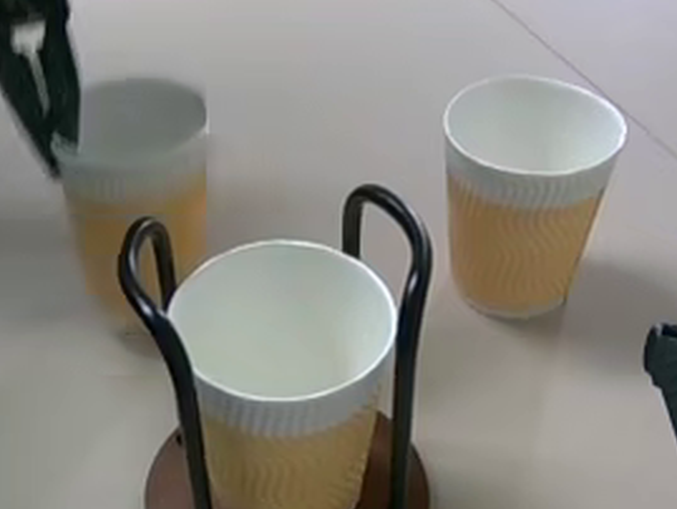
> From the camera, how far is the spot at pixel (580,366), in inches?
approximately 16.9 inches
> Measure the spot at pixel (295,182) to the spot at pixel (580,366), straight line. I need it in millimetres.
approximately 176 millimetres
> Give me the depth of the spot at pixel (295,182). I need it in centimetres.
approximately 52.5 centimetres
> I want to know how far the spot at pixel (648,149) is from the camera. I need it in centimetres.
approximately 55.6 centimetres
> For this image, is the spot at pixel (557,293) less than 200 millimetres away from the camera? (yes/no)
no
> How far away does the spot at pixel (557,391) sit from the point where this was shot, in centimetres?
approximately 42.0 centimetres
